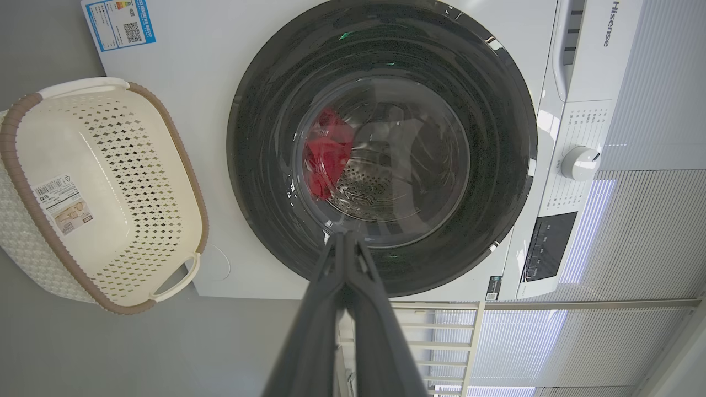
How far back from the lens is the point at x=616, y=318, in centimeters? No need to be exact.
149 centimeters
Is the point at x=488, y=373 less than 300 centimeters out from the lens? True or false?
true
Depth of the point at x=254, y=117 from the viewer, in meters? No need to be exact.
0.37 meters
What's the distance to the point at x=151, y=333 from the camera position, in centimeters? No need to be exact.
48 centimeters
